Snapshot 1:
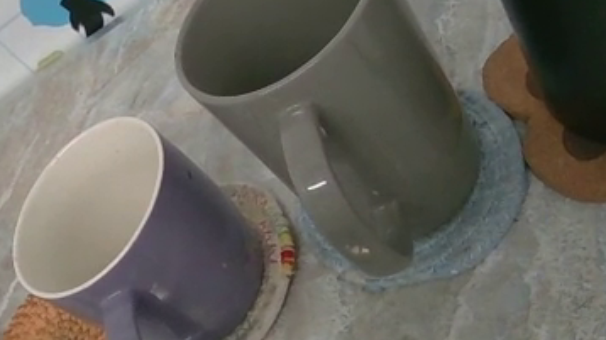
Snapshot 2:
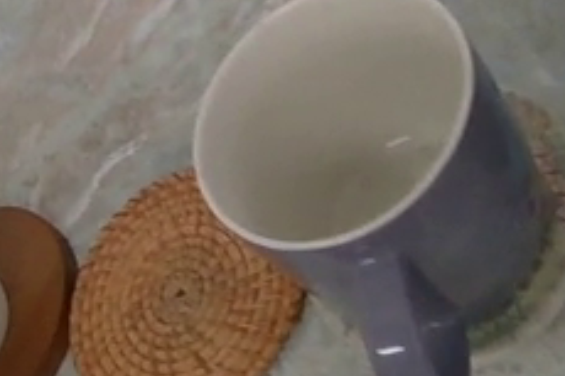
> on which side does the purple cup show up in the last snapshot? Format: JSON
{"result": "right"}
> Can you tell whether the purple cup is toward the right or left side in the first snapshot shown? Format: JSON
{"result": "left"}
